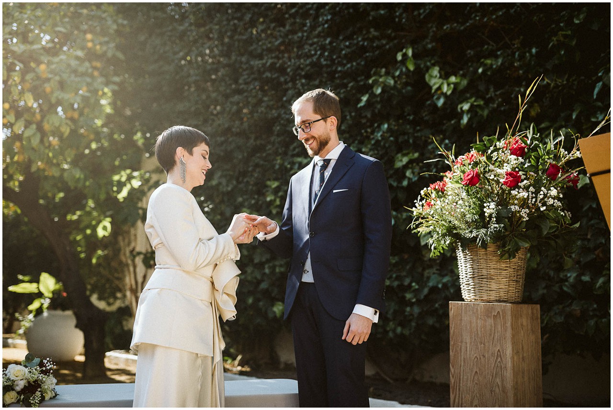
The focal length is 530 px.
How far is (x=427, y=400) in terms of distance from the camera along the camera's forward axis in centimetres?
385

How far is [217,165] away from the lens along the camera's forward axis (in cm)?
506

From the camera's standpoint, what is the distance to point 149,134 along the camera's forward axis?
5578mm

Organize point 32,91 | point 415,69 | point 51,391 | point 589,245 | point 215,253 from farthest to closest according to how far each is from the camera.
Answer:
point 32,91
point 415,69
point 589,245
point 51,391
point 215,253

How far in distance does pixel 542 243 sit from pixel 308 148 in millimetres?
1183

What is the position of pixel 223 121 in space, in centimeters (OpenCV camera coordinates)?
(-77, -78, 498)

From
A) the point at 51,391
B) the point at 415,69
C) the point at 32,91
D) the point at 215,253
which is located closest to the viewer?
the point at 215,253

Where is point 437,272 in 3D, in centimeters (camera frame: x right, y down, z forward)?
(94, 49, 382)

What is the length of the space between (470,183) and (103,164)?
4.33 m

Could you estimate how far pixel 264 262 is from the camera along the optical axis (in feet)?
15.5

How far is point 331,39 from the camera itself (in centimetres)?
446

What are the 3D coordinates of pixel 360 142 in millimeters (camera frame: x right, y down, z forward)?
(441, -512, 4324)

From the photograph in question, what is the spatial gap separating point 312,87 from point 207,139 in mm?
2364

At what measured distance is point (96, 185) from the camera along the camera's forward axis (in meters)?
5.53

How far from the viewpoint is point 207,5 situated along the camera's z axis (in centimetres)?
525

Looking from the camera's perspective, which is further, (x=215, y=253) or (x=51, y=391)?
(x=51, y=391)

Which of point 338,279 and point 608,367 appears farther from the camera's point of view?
point 608,367

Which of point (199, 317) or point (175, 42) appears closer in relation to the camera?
point (199, 317)

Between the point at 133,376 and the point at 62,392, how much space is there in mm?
3402

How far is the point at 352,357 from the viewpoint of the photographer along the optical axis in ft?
7.16

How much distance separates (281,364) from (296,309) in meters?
2.90

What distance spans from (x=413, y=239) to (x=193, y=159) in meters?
2.17

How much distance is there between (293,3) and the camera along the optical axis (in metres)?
4.77
